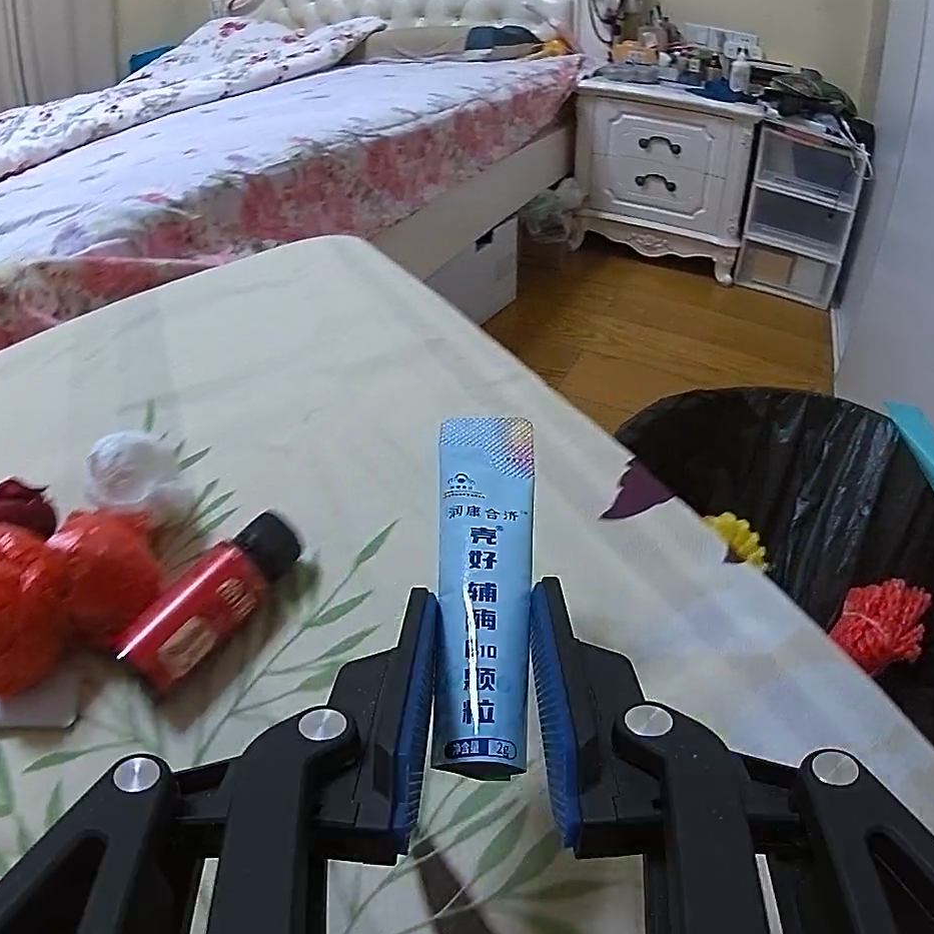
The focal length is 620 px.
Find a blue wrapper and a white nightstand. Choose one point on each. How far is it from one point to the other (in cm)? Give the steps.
Blue wrapper: at (488, 456), depth ≈ 14.3 cm
White nightstand: at (661, 154), depth ≈ 155.0 cm
Offset in the image plane ≈ 99.1 cm
Depth offset = 155.0 - 14.3 = 140.7 cm
Straight-line distance = sqrt(offset in the image plane^2 + depth offset^2) = sqrt(99.1^2 + 140.7^2) = 172.1 cm
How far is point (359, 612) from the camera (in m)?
0.18
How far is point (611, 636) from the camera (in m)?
0.17
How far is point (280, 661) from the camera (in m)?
0.17
